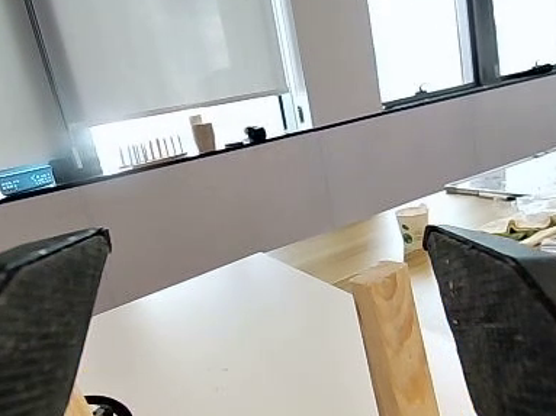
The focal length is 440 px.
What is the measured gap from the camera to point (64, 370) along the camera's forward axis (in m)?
0.078

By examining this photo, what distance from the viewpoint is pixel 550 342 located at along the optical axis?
0.203 ft

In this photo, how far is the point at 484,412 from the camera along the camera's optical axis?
0.261ft

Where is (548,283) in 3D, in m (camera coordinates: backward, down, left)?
(-0.066, 0.011, -0.039)

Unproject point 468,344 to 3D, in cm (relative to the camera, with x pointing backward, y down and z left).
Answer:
(-8.5, 2.6, -3.6)

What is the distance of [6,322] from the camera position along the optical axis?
6.2 centimetres

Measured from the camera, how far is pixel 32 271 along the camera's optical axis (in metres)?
0.069

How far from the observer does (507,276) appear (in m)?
0.071

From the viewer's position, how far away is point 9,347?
0.063m

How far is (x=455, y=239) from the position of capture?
9.2 cm

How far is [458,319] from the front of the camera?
8.9 centimetres

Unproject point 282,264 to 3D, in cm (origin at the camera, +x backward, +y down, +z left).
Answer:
(-97.6, 12.6, -0.9)
